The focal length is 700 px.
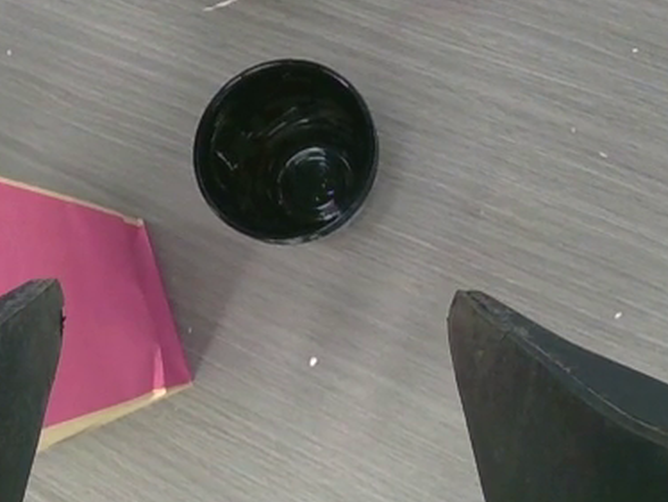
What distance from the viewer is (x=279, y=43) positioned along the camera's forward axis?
44.6 centimetres

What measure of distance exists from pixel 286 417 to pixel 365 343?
2.55 inches

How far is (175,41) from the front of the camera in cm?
45.6

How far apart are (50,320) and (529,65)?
354 mm

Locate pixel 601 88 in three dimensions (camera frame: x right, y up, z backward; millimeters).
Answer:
(153, 94, -416)

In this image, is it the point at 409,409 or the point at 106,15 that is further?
the point at 106,15

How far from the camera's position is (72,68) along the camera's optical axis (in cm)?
46.5

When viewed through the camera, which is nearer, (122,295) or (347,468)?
(122,295)

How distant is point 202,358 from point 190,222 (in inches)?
3.39

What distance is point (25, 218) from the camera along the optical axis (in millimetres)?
285

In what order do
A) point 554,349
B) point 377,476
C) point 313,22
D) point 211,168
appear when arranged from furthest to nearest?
point 313,22 → point 377,476 → point 211,168 → point 554,349

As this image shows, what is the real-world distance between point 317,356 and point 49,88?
26.0 centimetres

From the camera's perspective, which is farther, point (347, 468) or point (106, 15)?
point (106, 15)

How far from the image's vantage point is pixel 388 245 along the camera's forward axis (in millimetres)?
424

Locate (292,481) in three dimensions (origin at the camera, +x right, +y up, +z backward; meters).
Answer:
(-0.026, -0.136, -0.420)

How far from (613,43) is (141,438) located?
370 millimetres

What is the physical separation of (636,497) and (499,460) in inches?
1.76

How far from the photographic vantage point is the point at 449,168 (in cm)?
42.4

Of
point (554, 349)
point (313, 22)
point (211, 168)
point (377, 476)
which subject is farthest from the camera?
point (313, 22)

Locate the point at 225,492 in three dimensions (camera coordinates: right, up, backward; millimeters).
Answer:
(-66, -146, -424)

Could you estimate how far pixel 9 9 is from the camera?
0.476 meters

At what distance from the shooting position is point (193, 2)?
457 mm

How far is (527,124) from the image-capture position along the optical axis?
42.0cm
